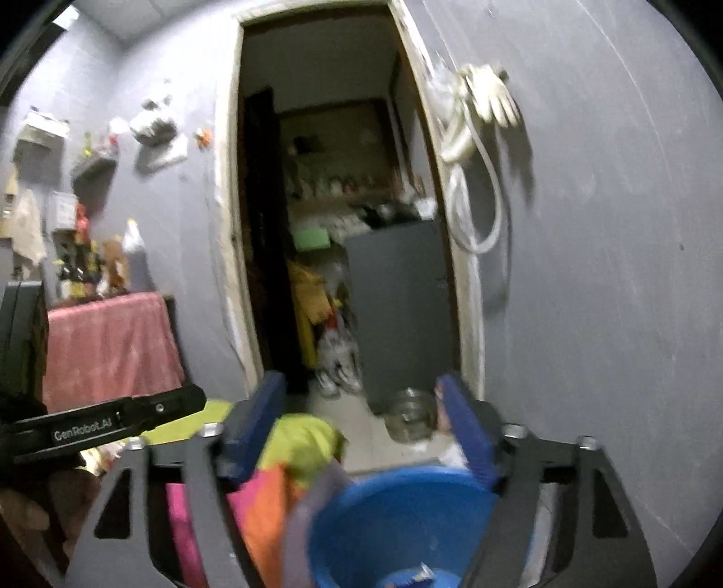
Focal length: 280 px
- In terms of depth, which comes first from the camera: point (x=331, y=366) or point (x=417, y=350)?
= point (x=417, y=350)
- If you measured straight from point (x=527, y=351) to point (x=417, y=350) with a ruler, what would you get? I need it in millimetres. Number only.
= 568
- For this image, determine the depth of point (x=282, y=67). I need it in millimetres. Number only.
= 1249
- Depth-wise, which is further back, point (x=383, y=368) or point (x=309, y=338)?
= point (x=309, y=338)
- dist point (x=309, y=338) to point (x=282, y=67)? I need it in millimetres. Number only.
= 1804
- Which is at less depth: point (x=527, y=351) or point (x=316, y=476)?
= point (x=316, y=476)
- Estimate the distance that separates point (x=331, y=366) and point (x=383, y=368). I need it in millimetres. Number only.
= 555
